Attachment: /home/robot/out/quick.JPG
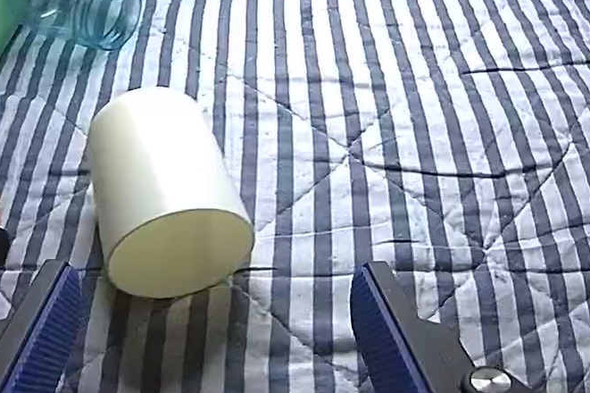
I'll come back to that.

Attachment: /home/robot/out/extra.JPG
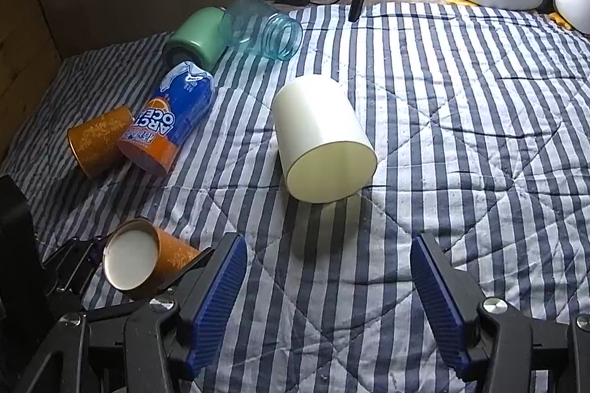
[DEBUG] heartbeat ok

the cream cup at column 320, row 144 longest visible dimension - 11.9 centimeters
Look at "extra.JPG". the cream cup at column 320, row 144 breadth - 7.2 centimeters
